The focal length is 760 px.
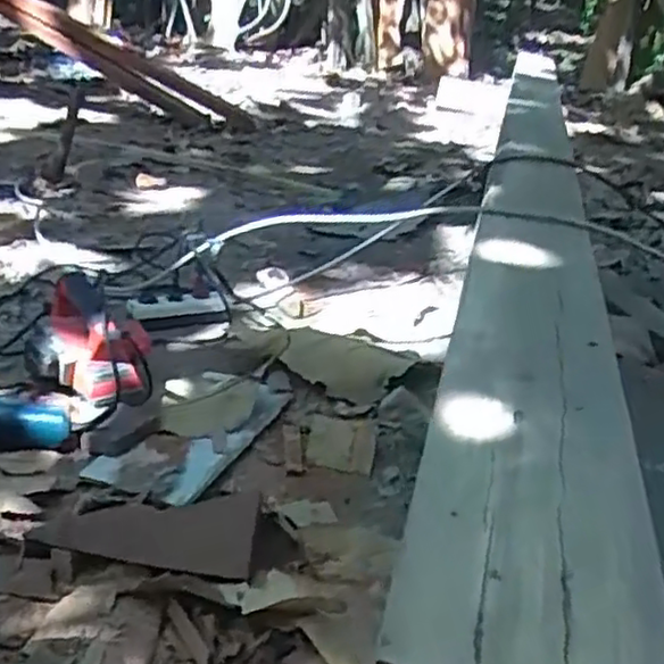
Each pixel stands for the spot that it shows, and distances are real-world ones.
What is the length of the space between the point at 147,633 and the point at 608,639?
468 mm

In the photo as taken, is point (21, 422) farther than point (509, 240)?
No

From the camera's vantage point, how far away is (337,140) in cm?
282.6

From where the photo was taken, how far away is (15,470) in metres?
0.942

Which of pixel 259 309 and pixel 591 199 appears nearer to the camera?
pixel 259 309

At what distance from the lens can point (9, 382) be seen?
3.555ft

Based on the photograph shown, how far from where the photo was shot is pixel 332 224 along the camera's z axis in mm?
1760

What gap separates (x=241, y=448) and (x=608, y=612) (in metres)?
0.622

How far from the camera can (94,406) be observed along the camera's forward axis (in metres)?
1.027

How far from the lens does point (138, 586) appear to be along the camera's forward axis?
76.8cm

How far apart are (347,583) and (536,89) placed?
6.034 feet

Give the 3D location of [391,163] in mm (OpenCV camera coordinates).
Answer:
(199, -565, 2562)

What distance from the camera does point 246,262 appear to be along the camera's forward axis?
174.2 cm

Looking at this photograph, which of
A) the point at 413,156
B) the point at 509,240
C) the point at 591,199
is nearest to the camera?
the point at 509,240

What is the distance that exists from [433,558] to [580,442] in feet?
0.695

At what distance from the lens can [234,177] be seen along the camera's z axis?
2.106 meters

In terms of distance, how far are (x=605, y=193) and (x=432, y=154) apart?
2.070 feet

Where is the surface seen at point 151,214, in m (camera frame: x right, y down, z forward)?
(-0.446, -0.291, 1.871)

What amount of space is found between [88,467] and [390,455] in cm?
41.0

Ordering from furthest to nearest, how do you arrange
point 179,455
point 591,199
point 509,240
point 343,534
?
point 591,199, point 509,240, point 179,455, point 343,534

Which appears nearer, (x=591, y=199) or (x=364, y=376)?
(x=364, y=376)

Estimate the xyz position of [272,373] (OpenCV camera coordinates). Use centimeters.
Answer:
(-9.3, 6.5, 118.5)

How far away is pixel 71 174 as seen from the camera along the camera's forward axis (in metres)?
1.960
